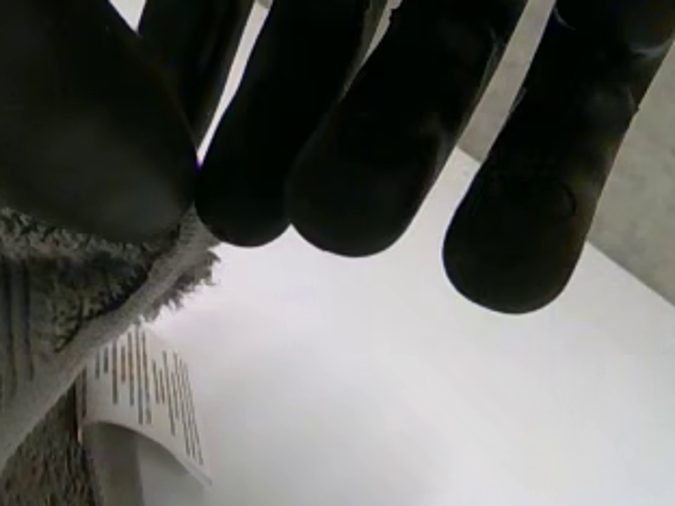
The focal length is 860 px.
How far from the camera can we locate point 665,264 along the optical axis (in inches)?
25.34

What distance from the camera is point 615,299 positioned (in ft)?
1.923

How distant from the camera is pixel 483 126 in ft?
2.217

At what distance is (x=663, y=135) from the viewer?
2.062 ft

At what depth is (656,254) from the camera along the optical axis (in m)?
0.644

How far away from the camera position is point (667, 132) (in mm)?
628
